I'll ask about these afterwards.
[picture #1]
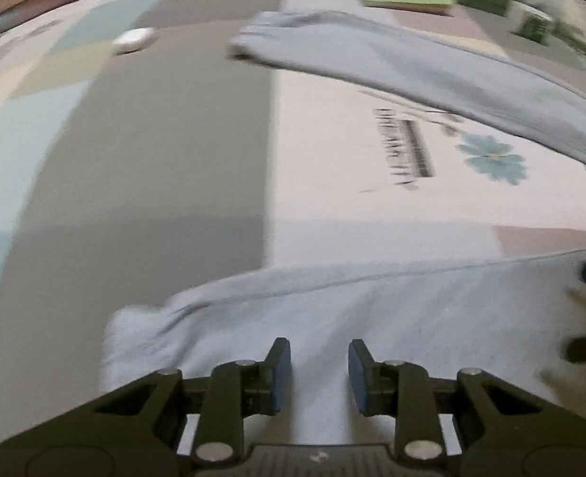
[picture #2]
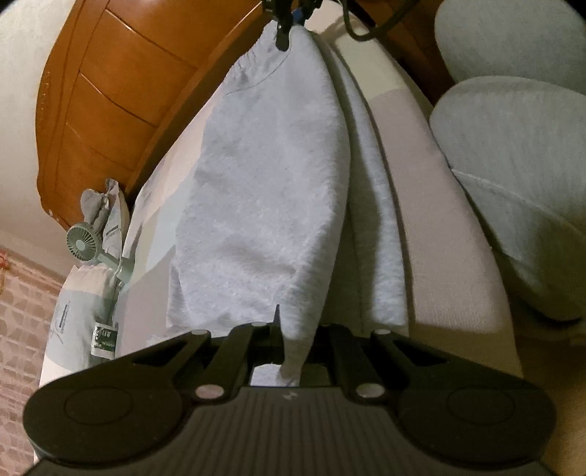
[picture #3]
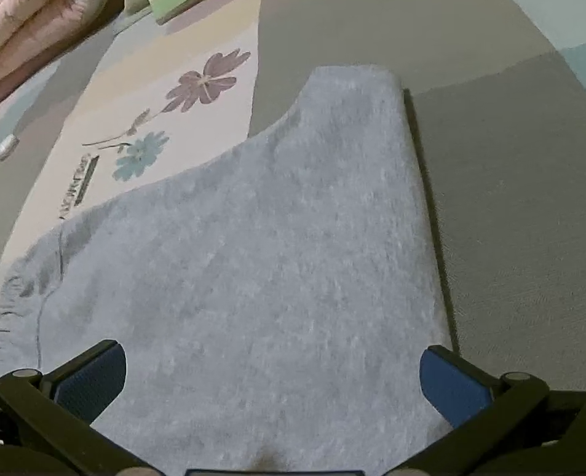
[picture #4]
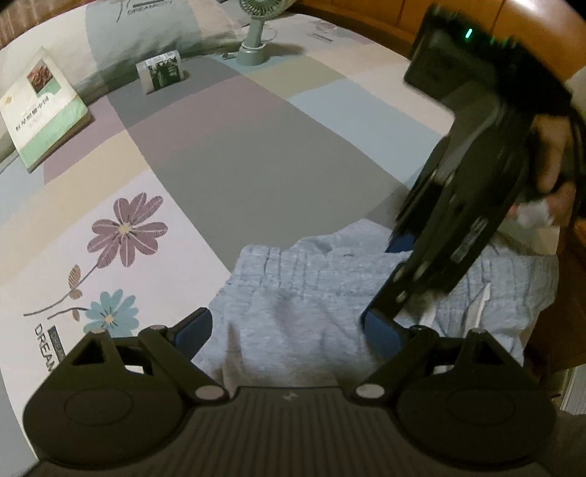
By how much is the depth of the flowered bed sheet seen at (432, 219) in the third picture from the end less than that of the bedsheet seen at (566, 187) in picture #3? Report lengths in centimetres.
8
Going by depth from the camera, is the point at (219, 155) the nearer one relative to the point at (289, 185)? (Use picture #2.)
Nope
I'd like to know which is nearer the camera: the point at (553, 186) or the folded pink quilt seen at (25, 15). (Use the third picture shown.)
point at (553, 186)
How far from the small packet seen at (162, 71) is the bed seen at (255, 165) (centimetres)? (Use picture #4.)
30
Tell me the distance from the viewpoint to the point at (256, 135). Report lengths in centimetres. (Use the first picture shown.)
30
